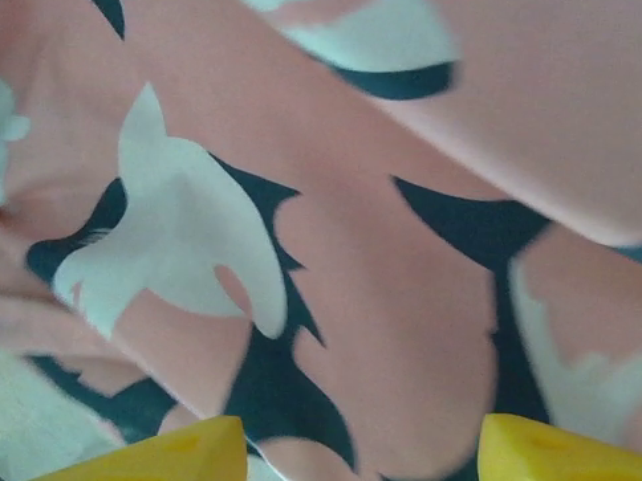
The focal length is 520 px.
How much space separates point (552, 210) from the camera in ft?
0.367

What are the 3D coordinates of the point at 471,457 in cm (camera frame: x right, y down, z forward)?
(3.8, 5.5, 12.8)

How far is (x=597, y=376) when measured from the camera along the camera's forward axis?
11.9 centimetres

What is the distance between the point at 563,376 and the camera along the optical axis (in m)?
0.122

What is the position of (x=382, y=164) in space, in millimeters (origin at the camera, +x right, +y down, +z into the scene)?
(16, -20, 135)

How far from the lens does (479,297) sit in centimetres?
12.4

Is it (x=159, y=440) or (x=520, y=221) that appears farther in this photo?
(x=520, y=221)

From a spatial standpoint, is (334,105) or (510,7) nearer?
(510,7)

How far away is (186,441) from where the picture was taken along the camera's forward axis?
8.1 cm

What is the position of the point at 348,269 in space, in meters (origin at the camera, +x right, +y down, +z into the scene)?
(0.007, 0.008, 0.136)

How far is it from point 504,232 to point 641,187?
0.100 ft

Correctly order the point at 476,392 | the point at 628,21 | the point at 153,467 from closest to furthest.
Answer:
the point at 153,467 → the point at 628,21 → the point at 476,392

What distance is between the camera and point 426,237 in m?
0.129

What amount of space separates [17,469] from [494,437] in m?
0.394

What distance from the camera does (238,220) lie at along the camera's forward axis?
15.8cm

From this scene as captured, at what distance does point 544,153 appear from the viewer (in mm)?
110

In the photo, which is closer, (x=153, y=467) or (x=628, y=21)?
(x=153, y=467)

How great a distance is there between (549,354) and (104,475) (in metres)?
0.099

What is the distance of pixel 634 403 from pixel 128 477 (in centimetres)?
11.0

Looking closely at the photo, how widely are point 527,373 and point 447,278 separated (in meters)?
0.031

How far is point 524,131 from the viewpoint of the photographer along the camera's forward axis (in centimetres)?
11.0

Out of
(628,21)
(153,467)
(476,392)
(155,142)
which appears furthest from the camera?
(155,142)
